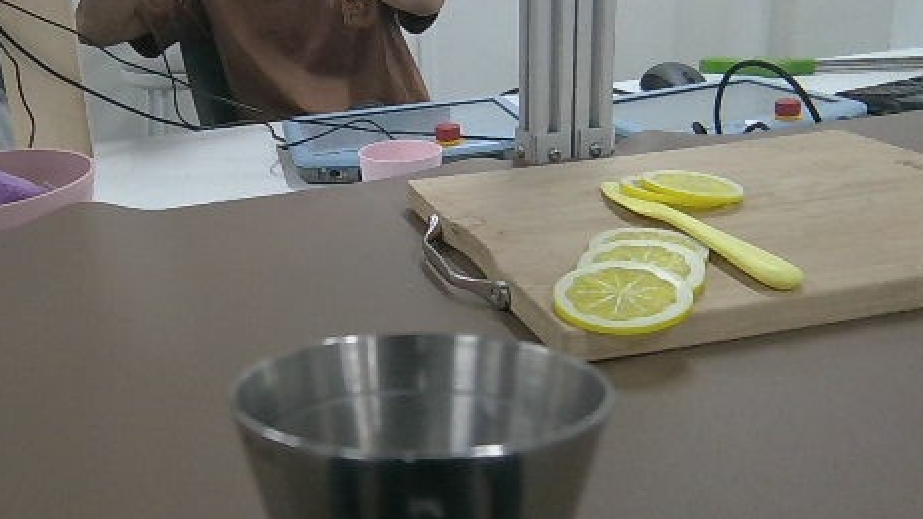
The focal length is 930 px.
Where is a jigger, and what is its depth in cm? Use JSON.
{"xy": [419, 461], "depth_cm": 14.8}
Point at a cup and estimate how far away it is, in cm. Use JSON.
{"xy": [389, 157], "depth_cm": 85.0}
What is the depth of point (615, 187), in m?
0.564
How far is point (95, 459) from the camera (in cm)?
35.4
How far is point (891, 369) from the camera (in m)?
0.381
